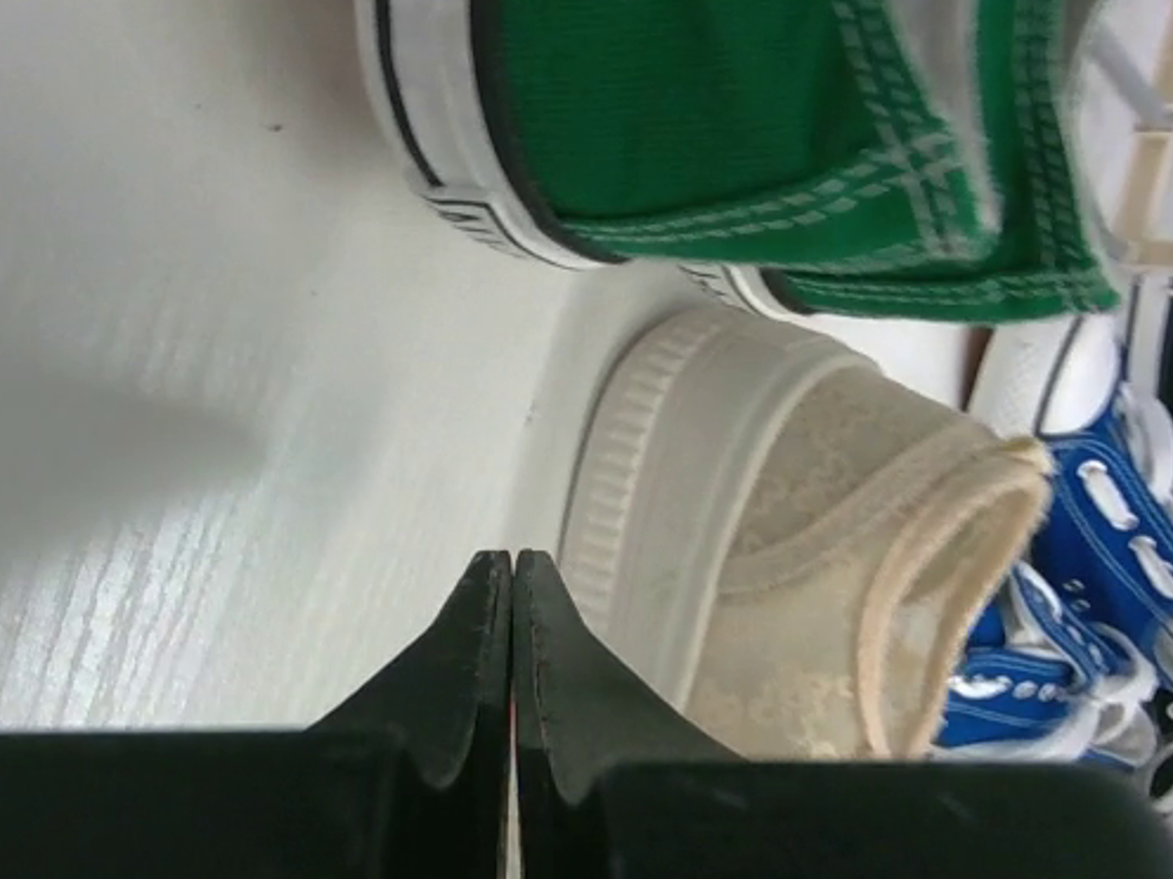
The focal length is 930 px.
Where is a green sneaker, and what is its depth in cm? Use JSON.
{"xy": [821, 107], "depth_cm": 10.1}
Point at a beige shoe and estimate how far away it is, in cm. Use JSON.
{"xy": [791, 539], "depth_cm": 19.4}
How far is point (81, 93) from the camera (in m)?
0.134
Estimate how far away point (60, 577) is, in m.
0.148
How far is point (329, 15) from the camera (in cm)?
15.7
